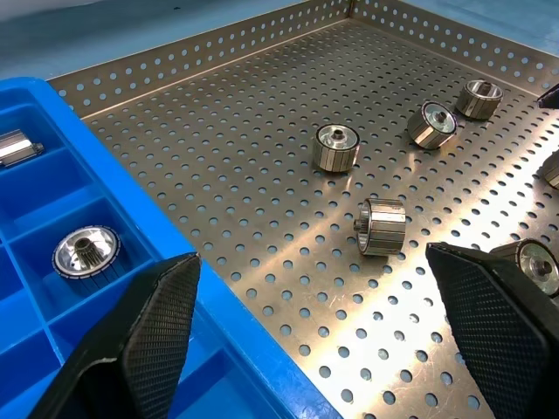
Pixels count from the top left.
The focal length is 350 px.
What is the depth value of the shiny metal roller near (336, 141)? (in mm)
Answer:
The shiny metal roller near (336, 141) has a depth from the camera of 267 millimeters.
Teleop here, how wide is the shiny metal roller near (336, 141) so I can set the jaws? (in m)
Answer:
The real-world width of the shiny metal roller near (336, 141) is close to 0.03 meters.
